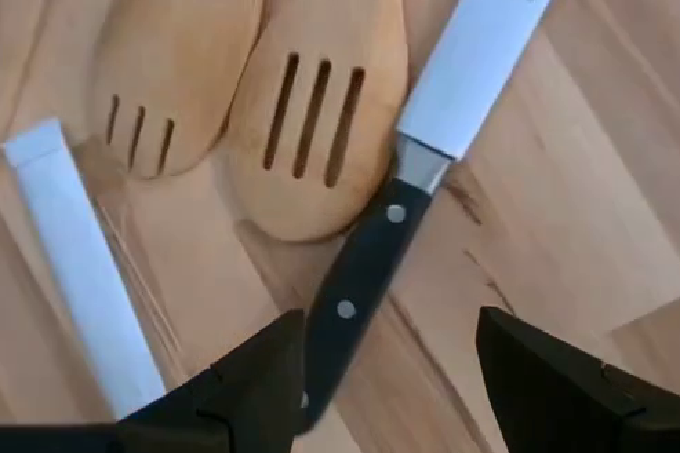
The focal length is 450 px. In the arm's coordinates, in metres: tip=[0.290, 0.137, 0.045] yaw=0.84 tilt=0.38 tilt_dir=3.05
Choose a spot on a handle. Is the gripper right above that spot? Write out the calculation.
Handle: pixel (352, 291)
Where the gripper would land: (422, 289)
Error right in the image ~ -0.023 m
Error up in the image ~ 0.001 m
Image right, in the arm's axes = (cos(yaw), sin(yaw)) = (cos(0.84), sin(0.84)) = (0.667, 0.745)
Image up, in the arm's axes = (-sin(yaw), cos(yaw)) = (-0.745, 0.667)
Move = error right * image right + error up * image up = -0.023 * (0.667, 0.745) + 0.001 * (-0.745, 0.667) = (-0.016, -0.016) m
Target = tip + move = (0.290, 0.137) + (-0.016, -0.016) = (0.274, 0.121) m
Distance to move = sqrt((-0.016)**2 + (-0.016)**2) = 0.023 m
Lined up (within 0.02 m)? 0.023 >= 0.02, so no
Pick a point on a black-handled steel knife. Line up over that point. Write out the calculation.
Black-handled steel knife: pixel (490, 28)
Where the gripper would land: (422, 289)
Error right in the image ~ 0.022 m
Error up in the image ~ 0.089 m
Image right, in the arm's axes = (cos(yaw), sin(yaw)) = (cos(0.84), sin(0.84)) = (0.667, 0.745)
Image up, in the arm's axes = (-sin(yaw), cos(yaw)) = (-0.745, 0.667)
Move = error right * image right + error up * image up = 0.022 * (0.667, 0.745) + 0.089 * (-0.745, 0.667) = (-0.052, 0.076) m
Target = tip + move = (0.290, 0.137) + (-0.052, 0.076) = (0.238, 0.213) m
Distance to move = sqrt((-0.052)**2 + 0.076**2) = 0.092 m
Lined up already (within 0.02 m)? 0.092 >= 0.02, so no
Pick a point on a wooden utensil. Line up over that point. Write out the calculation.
Wooden utensil: pixel (322, 91)
Where the gripper would land: (422, 289)
Error right in the image ~ -0.036 m
Error up in the image ~ 0.071 m
Image right, in the arm's axes = (cos(yaw), sin(yaw)) = (cos(0.84), sin(0.84)) = (0.667, 0.745)
Image up, in the arm's axes = (-sin(yaw), cos(yaw)) = (-0.745, 0.667)
Move = error right * image right + error up * image up = -0.036 * (0.667, 0.745) + 0.071 * (-0.745, 0.667) = (-0.077, 0.021) m
Target = tip + move = (0.290, 0.137) + (-0.077, 0.021) = (0.213, 0.158) m
Distance to move = sqrt((-0.077)**2 + 0.021**2) = 0.080 m
Lined up already (within 0.02 m)? 0.080 >= 0.02, so no
